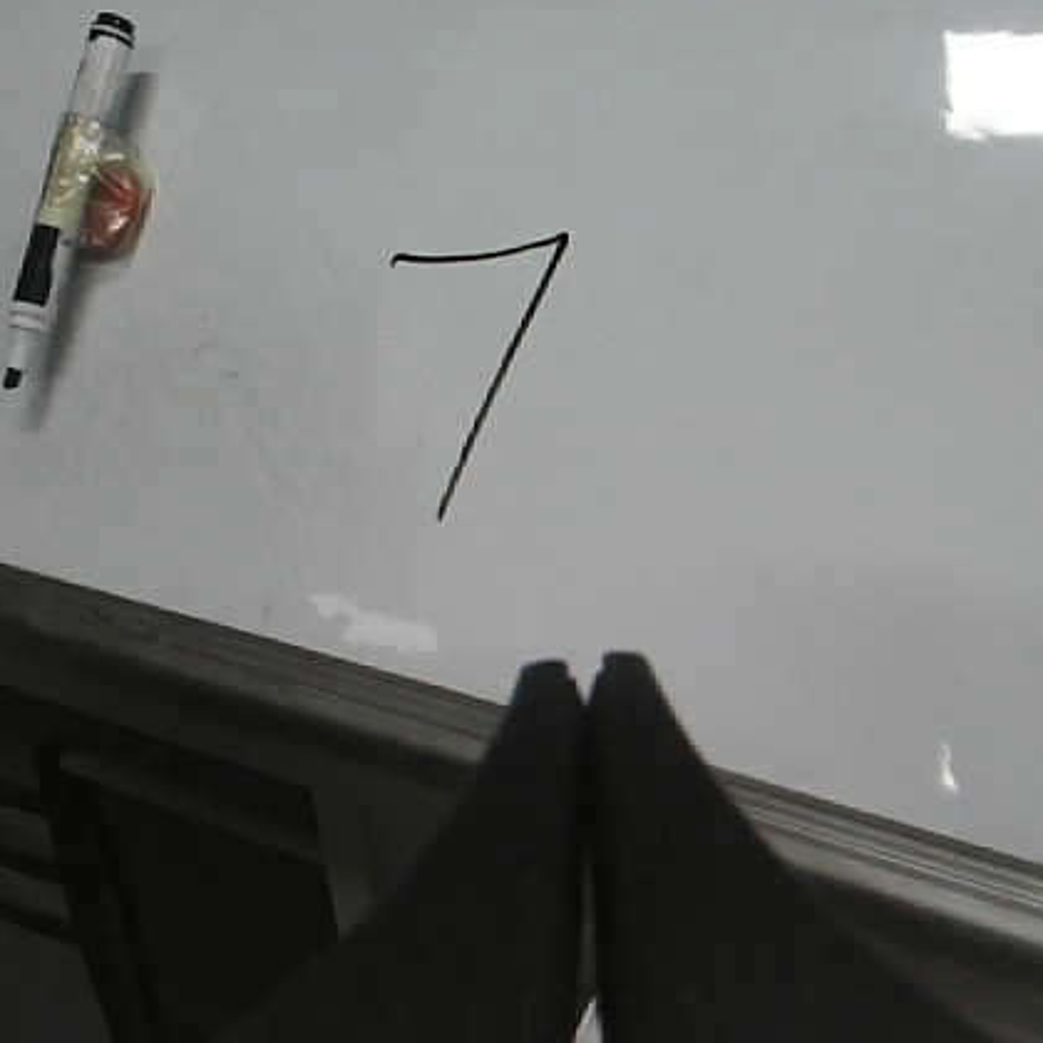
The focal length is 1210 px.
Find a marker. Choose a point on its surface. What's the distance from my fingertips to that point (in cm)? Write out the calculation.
Where the fingertips would meet: pixel (593, 751), depth ~ 11.7 cm
Marker: pixel (55, 237), depth ~ 42.5 cm
Ahead = object depth - fingertip depth = 42.5 - 11.7 = 30.8 cm
Right of the fingertips ~ -18.5 cm
Down from the fingertips ~ -9.6 cm
Straight-line distance = sqrt(ahead**2 + right**2 + down**2) = sqrt(30.8**2 + (-18.5)**2 + (-9.6)**2) = 37.2 cm
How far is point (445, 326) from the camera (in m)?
0.382
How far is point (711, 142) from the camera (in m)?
0.361
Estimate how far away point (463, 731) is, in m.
0.344
